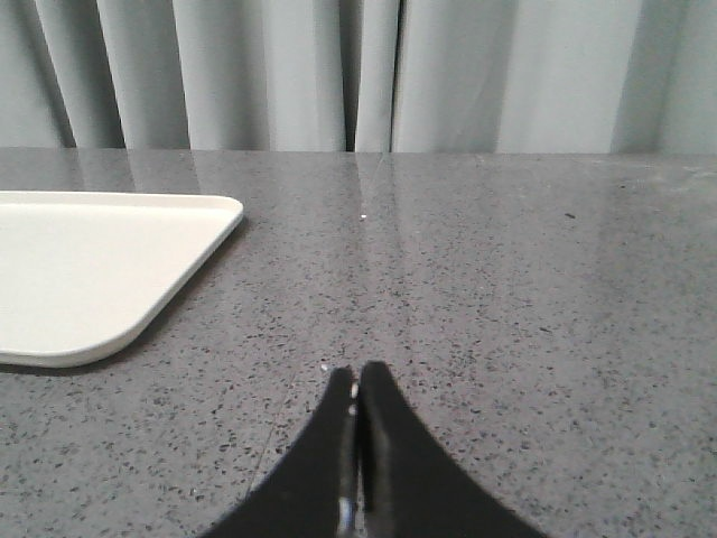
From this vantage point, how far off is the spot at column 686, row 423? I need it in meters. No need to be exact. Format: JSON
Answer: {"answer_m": 0.23}
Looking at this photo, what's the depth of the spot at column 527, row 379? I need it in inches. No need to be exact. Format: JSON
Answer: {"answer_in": 10}
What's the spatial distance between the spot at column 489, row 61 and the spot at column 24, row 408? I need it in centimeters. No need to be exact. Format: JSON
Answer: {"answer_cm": 55}
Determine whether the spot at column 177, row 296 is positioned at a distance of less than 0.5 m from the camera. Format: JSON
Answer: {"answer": true}
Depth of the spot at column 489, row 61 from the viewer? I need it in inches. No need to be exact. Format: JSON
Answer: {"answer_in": 24}
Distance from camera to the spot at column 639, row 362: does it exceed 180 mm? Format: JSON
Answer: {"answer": true}
